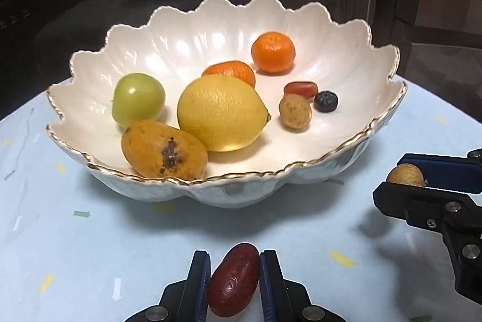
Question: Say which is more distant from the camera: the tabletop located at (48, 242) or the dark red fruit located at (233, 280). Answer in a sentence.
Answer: The tabletop lies farther out.

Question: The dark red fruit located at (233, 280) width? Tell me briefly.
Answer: Probably around 1.8 centimeters.

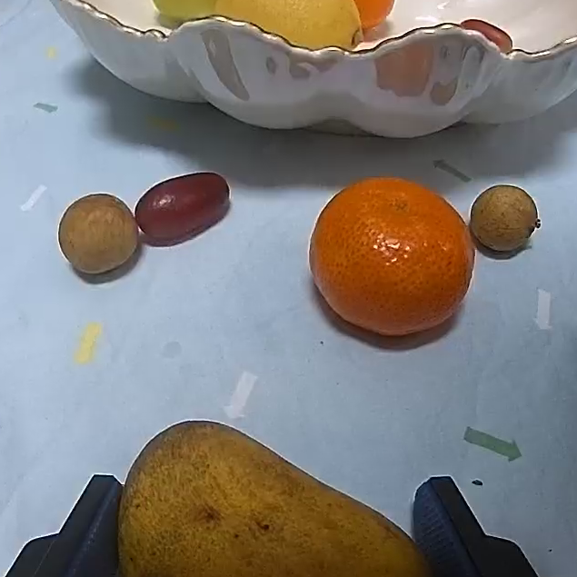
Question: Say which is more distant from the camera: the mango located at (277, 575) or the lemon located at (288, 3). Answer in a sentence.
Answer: The lemon lies farther out.

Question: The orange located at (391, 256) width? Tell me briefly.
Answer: Probably around 4.4 centimeters.

